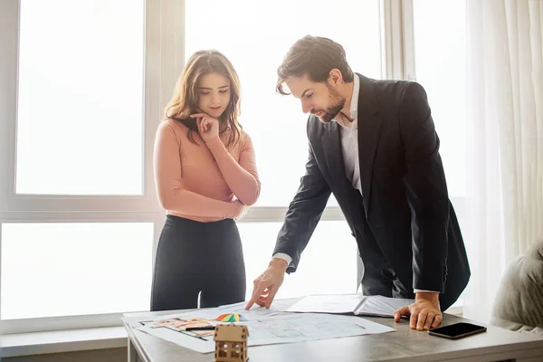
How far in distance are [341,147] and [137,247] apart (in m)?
1.15

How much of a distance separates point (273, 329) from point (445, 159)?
2.04 meters

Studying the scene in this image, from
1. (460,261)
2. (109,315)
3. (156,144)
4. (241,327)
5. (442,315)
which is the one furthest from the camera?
(109,315)

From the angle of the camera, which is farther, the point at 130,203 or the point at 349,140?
the point at 130,203

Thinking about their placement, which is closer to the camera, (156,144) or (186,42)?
(156,144)

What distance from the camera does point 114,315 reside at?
2.24 metres

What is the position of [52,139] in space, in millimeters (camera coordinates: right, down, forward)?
(-992, -187, 2215)

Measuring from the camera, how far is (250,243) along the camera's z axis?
8.19ft

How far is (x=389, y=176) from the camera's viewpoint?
1562mm

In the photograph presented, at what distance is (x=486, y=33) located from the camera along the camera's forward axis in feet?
8.45

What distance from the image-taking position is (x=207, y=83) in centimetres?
196

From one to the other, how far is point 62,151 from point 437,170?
5.40 feet

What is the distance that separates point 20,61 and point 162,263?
1166mm

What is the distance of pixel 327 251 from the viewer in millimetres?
2666

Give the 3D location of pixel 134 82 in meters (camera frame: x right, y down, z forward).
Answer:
(-0.66, -0.47, 2.35)

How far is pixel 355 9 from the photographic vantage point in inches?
111

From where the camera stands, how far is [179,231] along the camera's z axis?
1.82 metres

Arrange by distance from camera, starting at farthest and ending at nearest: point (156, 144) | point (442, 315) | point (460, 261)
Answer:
point (156, 144), point (460, 261), point (442, 315)

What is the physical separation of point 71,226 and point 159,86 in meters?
0.77

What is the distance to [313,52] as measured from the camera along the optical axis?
68.2 inches

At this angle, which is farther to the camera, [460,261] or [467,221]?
[467,221]

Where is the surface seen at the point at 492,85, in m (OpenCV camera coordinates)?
(1.16, -0.50, 2.56)

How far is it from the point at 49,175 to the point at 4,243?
0.35 meters
